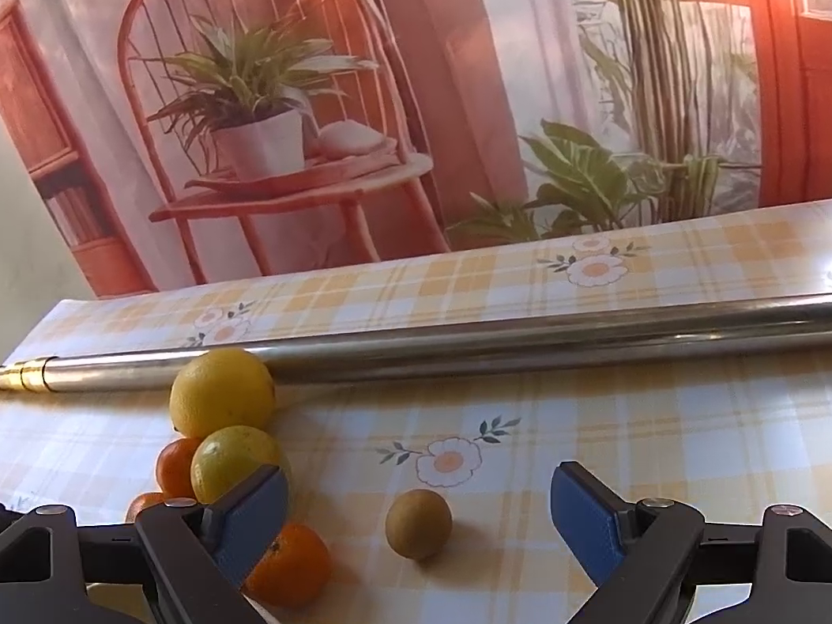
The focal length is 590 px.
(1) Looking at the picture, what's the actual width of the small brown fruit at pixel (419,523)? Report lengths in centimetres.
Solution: I'd estimate 2.7 centimetres.
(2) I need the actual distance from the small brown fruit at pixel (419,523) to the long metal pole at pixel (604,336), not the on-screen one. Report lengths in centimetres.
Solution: I'd say 12.7 centimetres.
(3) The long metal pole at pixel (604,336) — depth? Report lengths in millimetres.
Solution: Depth: 277 millimetres.
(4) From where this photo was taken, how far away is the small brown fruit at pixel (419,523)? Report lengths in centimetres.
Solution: It's 22.4 centimetres away.
